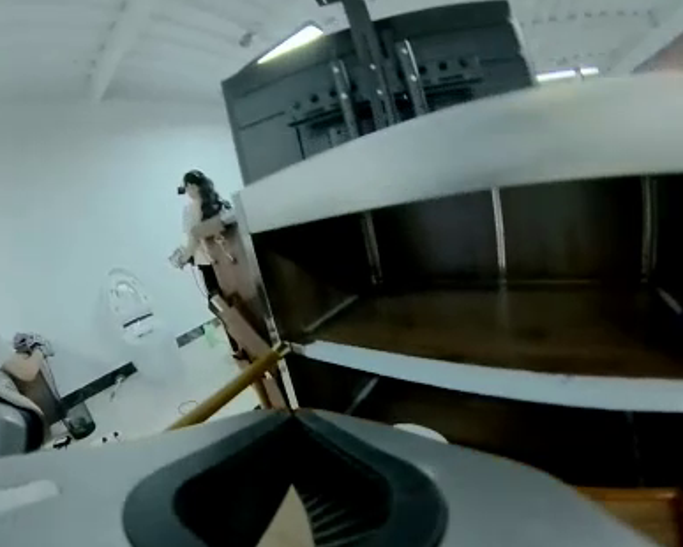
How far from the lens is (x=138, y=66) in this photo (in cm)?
173.3

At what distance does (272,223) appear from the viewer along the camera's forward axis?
1.337 feet

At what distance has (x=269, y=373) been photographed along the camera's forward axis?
570 mm

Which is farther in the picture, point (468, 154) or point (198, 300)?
point (198, 300)

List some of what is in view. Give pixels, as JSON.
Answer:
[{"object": "slipper", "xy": [422, 433]}]

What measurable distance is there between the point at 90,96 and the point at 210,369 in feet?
10.016

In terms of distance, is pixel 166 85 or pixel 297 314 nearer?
pixel 297 314

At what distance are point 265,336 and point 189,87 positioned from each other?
3377 millimetres

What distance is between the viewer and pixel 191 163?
2694 millimetres

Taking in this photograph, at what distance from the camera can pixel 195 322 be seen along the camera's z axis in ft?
8.794

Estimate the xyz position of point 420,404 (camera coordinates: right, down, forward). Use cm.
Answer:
(23.5, 37.3, 72.1)

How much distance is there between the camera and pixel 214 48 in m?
2.002

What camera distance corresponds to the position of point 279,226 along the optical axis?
0.401 meters

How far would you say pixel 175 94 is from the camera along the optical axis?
2.421 metres

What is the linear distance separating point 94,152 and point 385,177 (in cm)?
305.0

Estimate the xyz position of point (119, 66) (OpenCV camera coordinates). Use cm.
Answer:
(-200.2, -200.5, 159.3)

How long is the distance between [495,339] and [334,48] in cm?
105.0

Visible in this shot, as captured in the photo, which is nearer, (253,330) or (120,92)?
(253,330)
